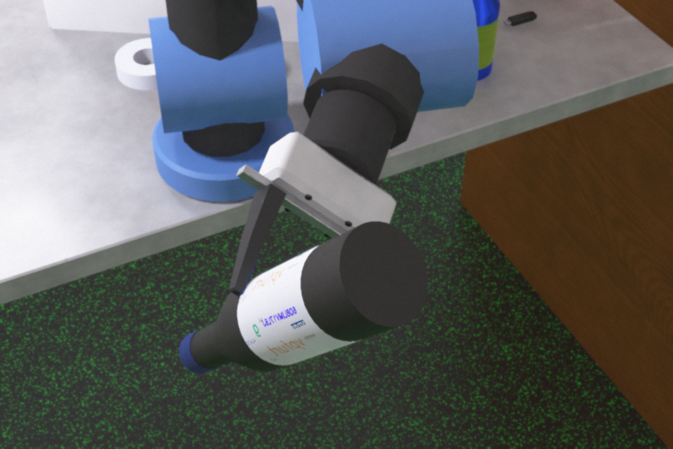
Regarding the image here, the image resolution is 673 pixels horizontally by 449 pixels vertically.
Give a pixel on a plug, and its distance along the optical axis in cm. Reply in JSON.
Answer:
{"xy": [521, 18], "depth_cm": 122.5}

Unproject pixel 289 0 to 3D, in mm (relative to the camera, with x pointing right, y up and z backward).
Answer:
(-52, 249, -1164)

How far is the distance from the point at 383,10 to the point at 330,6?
0.04 meters

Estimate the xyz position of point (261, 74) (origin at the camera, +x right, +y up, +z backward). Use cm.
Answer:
(-6.7, 13.3, -93.5)

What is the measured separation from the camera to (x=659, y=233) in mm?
1739

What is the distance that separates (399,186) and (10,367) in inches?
37.06

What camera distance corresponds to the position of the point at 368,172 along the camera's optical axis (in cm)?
71.7

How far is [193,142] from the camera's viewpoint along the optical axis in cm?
100.0

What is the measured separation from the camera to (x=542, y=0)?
1.27 metres

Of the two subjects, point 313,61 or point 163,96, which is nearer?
point 313,61

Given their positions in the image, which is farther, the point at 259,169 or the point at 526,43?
the point at 526,43

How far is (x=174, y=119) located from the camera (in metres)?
0.95

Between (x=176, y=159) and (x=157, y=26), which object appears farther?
(x=176, y=159)

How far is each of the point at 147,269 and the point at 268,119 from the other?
1303 mm

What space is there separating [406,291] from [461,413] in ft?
4.71

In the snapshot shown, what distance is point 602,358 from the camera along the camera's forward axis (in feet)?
6.66

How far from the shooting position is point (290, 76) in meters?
1.15

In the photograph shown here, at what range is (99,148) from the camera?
41.89 inches
